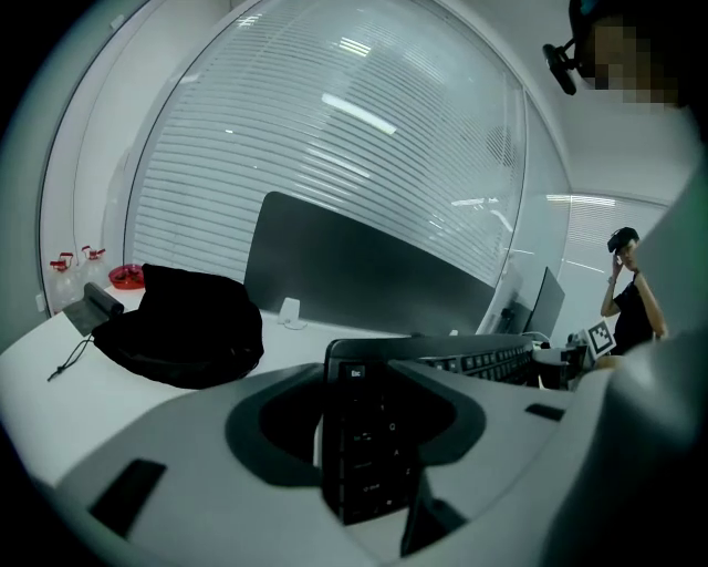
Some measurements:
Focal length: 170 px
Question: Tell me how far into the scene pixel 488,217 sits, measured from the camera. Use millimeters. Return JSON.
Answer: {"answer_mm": 479}

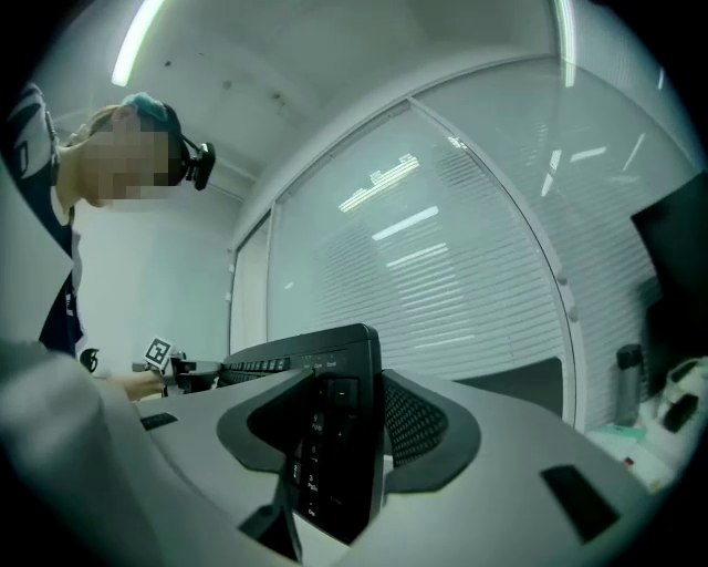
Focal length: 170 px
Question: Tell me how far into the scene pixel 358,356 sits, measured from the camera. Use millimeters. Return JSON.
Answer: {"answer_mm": 99}

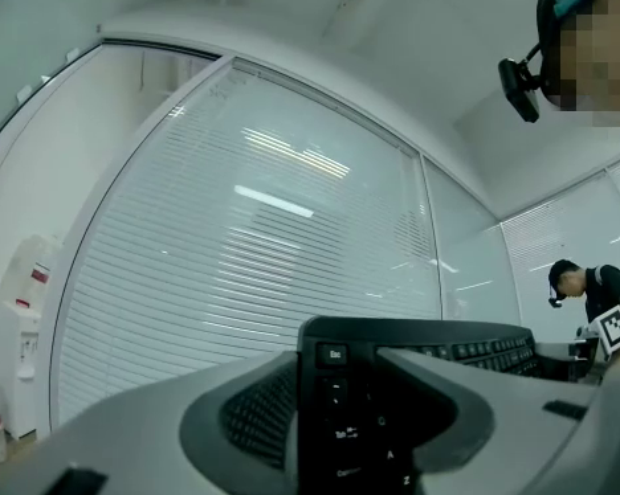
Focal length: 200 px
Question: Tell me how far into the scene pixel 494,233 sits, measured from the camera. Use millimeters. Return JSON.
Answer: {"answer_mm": 1182}

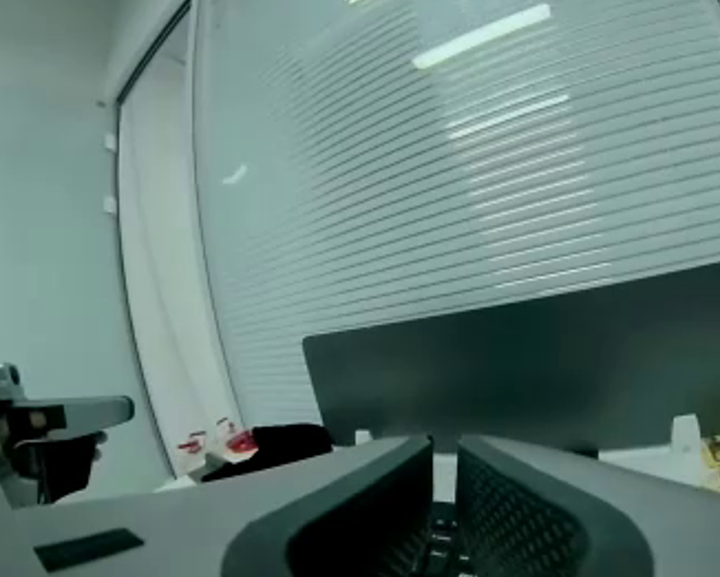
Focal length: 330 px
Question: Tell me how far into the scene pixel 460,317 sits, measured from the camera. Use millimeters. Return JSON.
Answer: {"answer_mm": 453}

